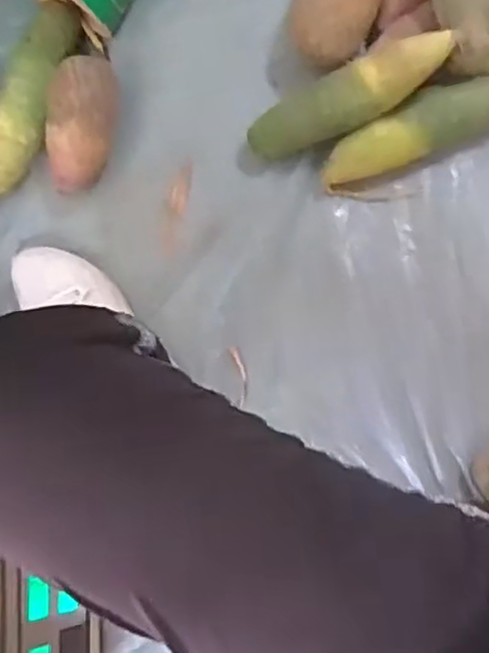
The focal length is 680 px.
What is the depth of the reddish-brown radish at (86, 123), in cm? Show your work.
Edge pixels: (88, 54), (74, 194)
Actual size ≈ 14.8 cm
Size in pixels = √((88 - 74)² + (194 - 54)²) = 141 px
Depth = focal length × actual size / size in pixels = 680 × 14.8 / 141 = 71.4 cm
